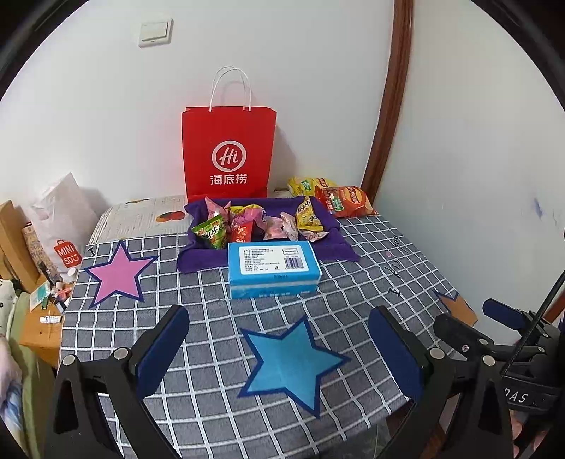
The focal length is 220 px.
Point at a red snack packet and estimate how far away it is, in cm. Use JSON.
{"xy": [240, 233], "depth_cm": 42.6}
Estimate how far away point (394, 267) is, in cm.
47.9
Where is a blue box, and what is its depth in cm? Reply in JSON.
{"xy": [267, 268], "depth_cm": 35.5}
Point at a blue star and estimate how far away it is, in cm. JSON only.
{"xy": [291, 364], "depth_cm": 28.4}
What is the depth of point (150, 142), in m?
0.488
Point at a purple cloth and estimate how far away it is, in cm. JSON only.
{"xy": [195, 257], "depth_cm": 39.3}
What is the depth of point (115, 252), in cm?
39.3
